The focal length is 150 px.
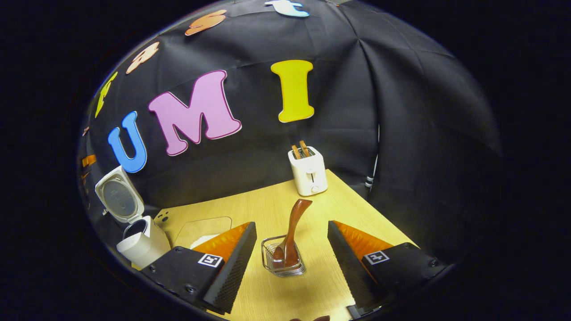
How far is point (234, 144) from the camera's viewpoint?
0.545 meters

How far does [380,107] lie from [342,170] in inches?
15.78

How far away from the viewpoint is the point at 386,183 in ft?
1.750

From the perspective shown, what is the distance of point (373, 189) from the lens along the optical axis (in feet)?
2.013

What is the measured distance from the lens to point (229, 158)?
57.0 cm

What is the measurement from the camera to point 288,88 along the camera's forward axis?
47.9 cm

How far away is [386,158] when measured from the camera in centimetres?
51.5

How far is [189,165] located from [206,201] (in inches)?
10.10

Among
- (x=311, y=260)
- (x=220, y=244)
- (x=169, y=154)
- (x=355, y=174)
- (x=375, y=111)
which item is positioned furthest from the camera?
(x=355, y=174)

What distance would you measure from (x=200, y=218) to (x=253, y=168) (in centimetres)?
36.7

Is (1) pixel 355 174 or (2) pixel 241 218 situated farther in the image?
(1) pixel 355 174

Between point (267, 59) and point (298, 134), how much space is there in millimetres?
385

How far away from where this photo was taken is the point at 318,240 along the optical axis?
0.318 m

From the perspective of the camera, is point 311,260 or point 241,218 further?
point 241,218

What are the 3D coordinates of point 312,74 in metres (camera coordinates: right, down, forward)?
(0.108, -0.417, 0.465)

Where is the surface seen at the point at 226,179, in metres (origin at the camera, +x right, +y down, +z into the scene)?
(-0.277, 0.073, 0.617)

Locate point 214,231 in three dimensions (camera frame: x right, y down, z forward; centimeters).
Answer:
(-24.2, 25.3, 39.0)

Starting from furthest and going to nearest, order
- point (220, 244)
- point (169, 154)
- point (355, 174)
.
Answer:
point (355, 174) > point (169, 154) > point (220, 244)

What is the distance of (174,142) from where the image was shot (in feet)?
1.454

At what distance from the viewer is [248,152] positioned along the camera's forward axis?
1.911 ft

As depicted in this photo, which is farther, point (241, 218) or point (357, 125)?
point (357, 125)

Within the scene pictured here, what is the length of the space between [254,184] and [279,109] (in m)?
0.408

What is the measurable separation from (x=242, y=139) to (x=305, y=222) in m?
0.419
